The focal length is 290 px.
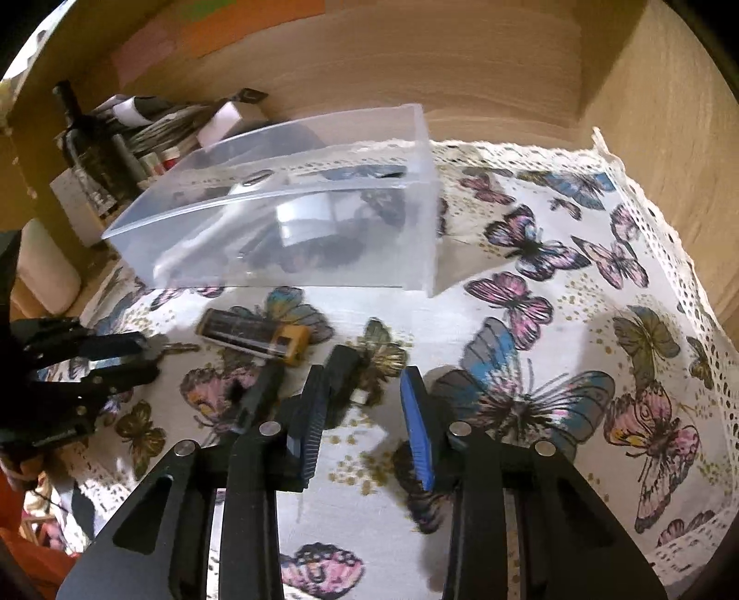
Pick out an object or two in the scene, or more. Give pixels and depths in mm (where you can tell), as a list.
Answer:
- dark bottle [80, 138]
- light wooden wall [415, 69]: 252 mm
- round table [577, 333]: 127 mm

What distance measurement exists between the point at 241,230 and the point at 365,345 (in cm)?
9.4

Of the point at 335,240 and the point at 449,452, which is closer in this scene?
the point at 449,452

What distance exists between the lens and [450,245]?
187 millimetres

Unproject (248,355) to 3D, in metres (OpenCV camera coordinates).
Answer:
(-0.067, 0.029, 0.158)

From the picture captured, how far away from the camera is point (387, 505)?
0.321 feet

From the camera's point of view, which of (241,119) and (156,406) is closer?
(156,406)

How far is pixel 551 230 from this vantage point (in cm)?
18.2

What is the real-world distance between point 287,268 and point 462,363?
114 millimetres

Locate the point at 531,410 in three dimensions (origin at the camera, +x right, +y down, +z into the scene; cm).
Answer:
(7.8, 4.8, 10.9)

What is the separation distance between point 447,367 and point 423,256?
0.058 m

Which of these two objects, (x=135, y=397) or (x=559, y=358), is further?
(x=135, y=397)

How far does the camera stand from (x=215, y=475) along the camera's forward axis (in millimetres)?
62

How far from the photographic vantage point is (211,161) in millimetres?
271

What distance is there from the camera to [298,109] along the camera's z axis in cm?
31.3

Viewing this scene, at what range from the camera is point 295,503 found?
102 mm

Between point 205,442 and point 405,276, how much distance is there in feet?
0.478

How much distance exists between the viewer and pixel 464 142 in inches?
10.19
